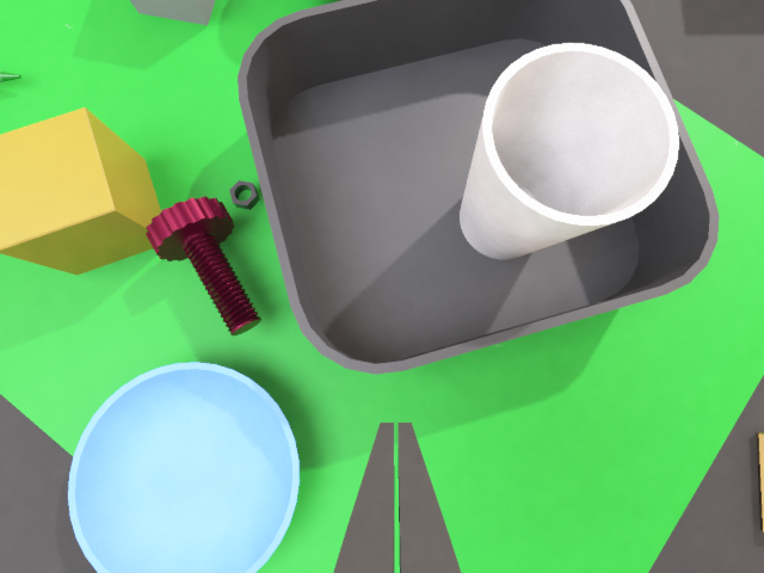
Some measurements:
The lateral move that lines the hand up with the block at (73, 195) is 13.4 centimetres to the left.
For the fingertips to be even with the nut, the arm must advance 14.4 centimetres.
The left/right gap between the gripper fingers and the bin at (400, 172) measures 0.3 centimetres to the right.
In the wrist camera image, pointing straight at the cup requires the gripper to move up.
The left/right gap between the gripper fingers and the cup measures 7.6 centimetres to the right.
From the fingertips, the distance to the spot at (651, 233) comes to 18.5 centimetres.
